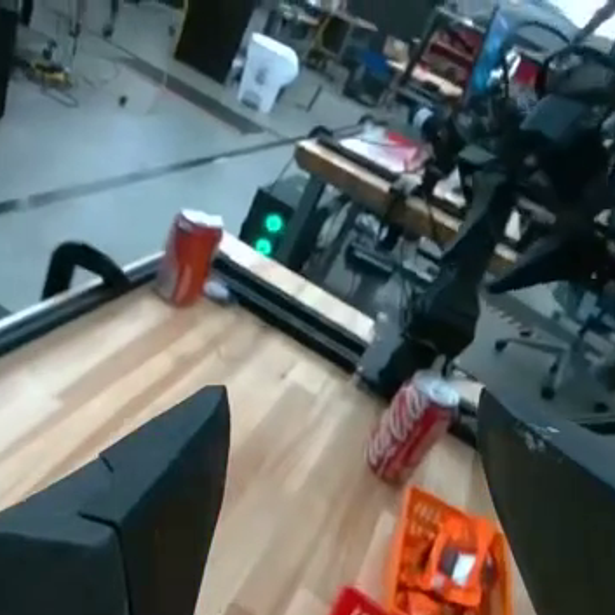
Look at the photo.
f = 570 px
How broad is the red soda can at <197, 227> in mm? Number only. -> 62
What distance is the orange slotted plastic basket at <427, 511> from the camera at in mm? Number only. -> 570
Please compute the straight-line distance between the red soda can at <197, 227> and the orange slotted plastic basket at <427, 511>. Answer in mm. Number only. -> 428
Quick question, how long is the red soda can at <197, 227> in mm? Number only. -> 126
